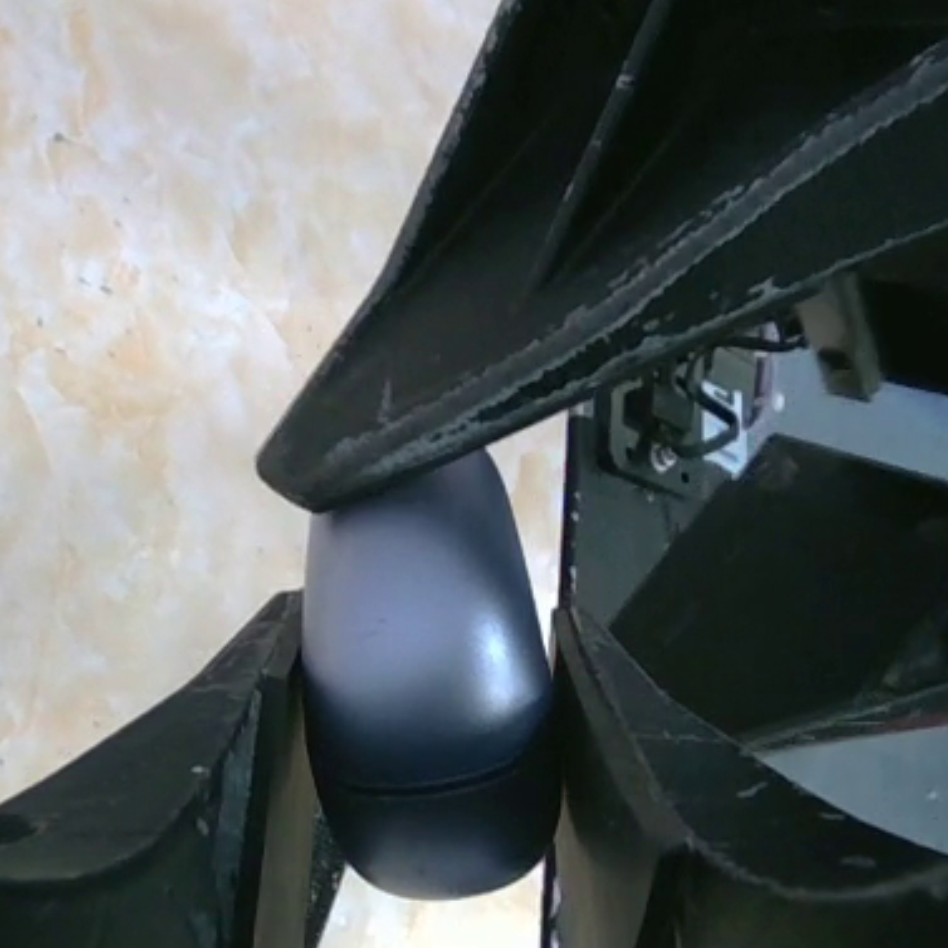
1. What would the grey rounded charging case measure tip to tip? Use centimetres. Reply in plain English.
It comes to about 4.5 cm.
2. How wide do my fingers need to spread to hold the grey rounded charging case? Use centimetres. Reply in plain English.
Somewhere near 2.5 cm.
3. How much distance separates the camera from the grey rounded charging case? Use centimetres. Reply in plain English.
Somewhere near 10.9 cm.
